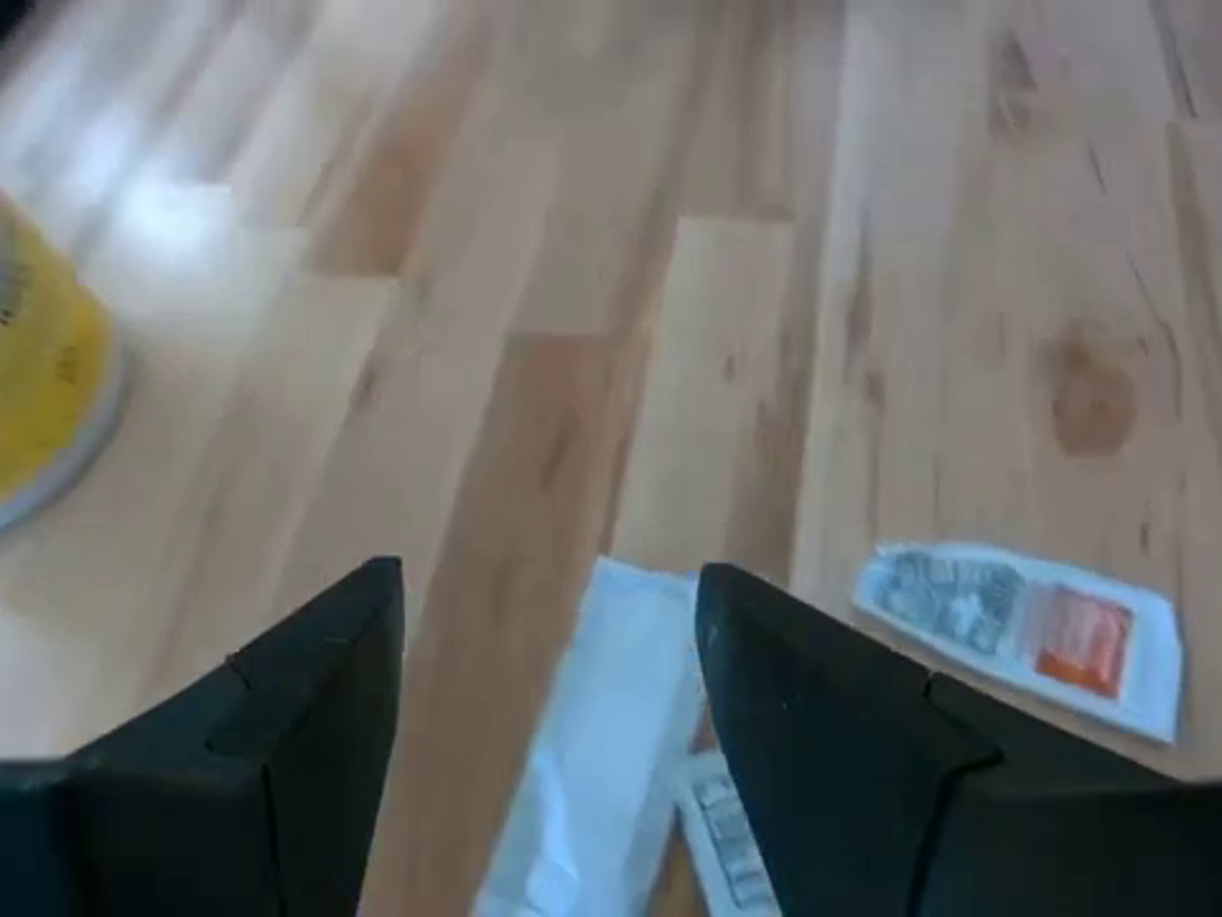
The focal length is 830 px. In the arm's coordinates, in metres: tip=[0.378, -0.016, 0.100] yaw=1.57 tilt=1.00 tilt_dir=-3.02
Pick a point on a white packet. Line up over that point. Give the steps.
White packet: pixel (591, 739)
Where the gripper would land: (614, 793)
Offset right in the picture ≈ -0.004 m
Offset up in the picture ≈ 0.012 m
Picture right, in the arm's axes = (cos(yaw), sin(yaw)) = (cos(1.57), sin(1.57)) = (0.001, 1.000)
Picture up, in the arm's axes = (-sin(yaw), cos(yaw)) = (-1.000, 0.001)
Move = offset right * picture right + offset up * picture up = -0.004 * (0.001, 1.000) + 0.012 * (-1.000, 0.001) = (-0.012, -0.004) m
Target = tip + move = (0.378, -0.016) + (-0.012, -0.004) = (0.366, -0.020) m
Distance to move = sqrt((-0.012)^2 + (-0.004)^2) = 0.013 m
Already lined up (within 0.02 m)? 0.013 < 0.02, so yes
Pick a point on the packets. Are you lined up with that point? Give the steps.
Packets: pixel (1017, 625)
Where the gripper would land: (614, 793)
Offset right in the picture ≈ 0.091 m
Offset up in the picture ≈ 0.029 m
Picture right, in the arm's axes = (cos(yaw), sin(yaw)) = (cos(1.57), sin(1.57)) = (0.001, 1.000)
Picture up, in the arm's axes = (-sin(yaw), cos(yaw)) = (-1.000, 0.001)
Move = offset right * picture right + offset up * picture up = 0.091 * (0.001, 1.000) + 0.029 * (-1.000, 0.001) = (-0.029, 0.091) m
Target = tip + move = (0.378, -0.016) + (-0.029, 0.091) = (0.349, 0.075) m
Distance to move = sqrt((-0.029)^2 + 0.091^2) = 0.096 m
Lined up (within 0.02 m)? 0.096 >= 0.02, so no
